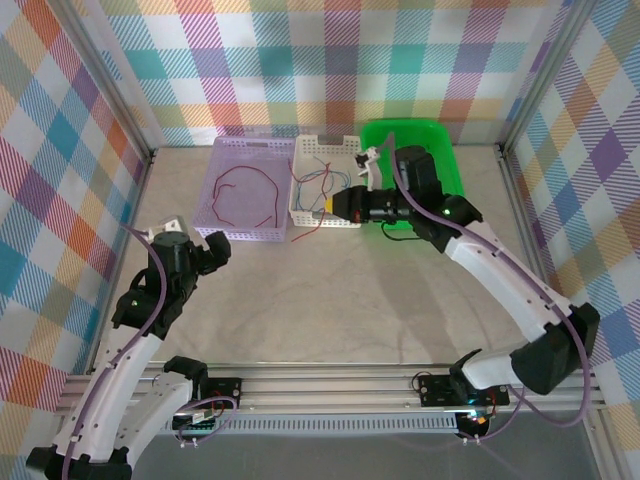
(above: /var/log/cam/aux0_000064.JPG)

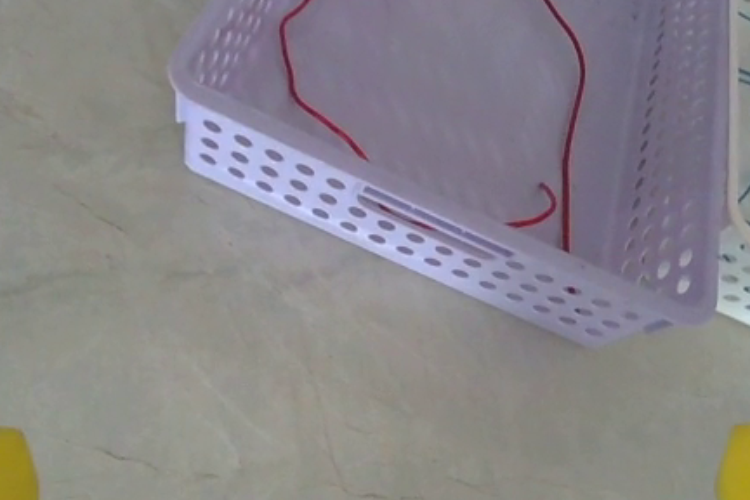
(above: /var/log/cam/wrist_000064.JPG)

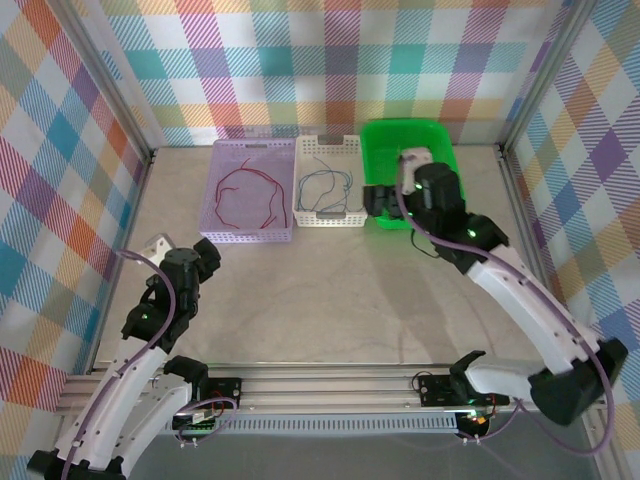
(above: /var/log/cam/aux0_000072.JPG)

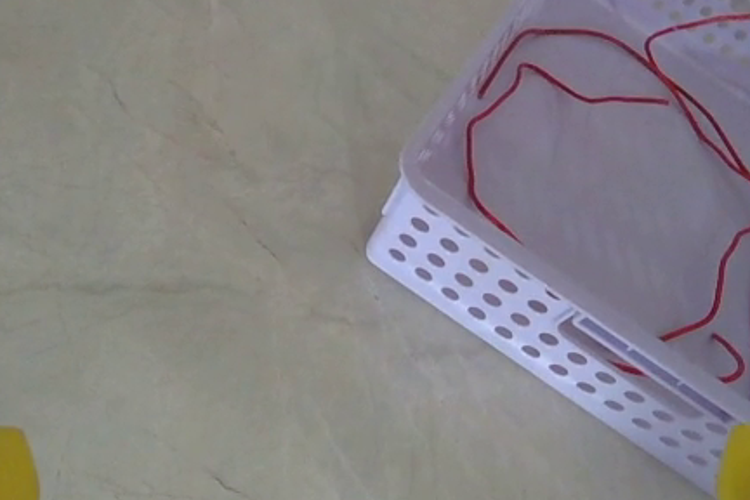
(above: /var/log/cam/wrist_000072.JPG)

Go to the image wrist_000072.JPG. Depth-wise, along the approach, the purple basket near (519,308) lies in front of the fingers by seventeen centimetres.
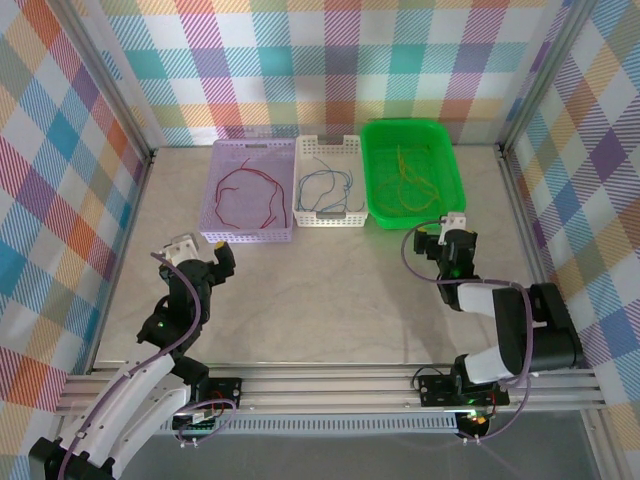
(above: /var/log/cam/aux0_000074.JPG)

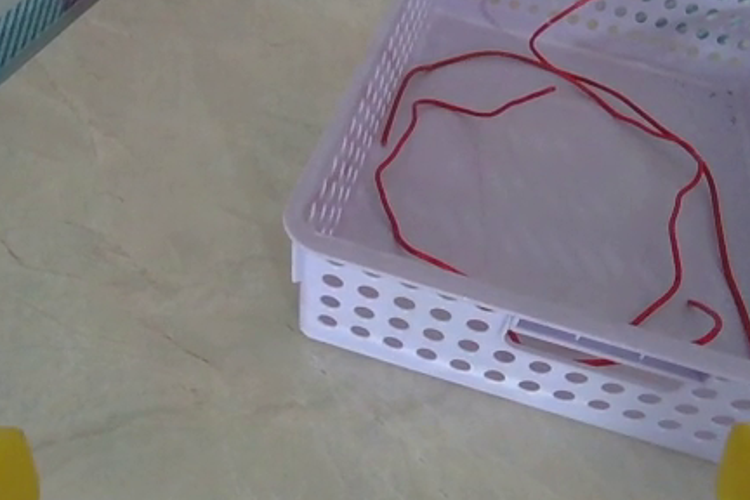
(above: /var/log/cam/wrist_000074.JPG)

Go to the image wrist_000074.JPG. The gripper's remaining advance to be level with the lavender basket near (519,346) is fifteen centimetres.
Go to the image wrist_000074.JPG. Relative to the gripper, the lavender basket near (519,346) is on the right.
